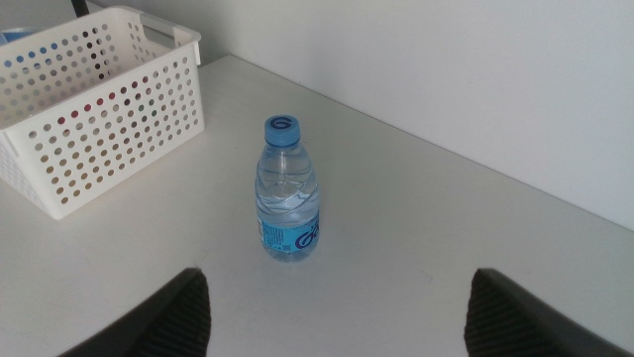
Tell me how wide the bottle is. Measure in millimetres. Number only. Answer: 65
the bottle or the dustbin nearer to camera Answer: bottle
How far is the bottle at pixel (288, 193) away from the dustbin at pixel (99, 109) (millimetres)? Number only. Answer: 249
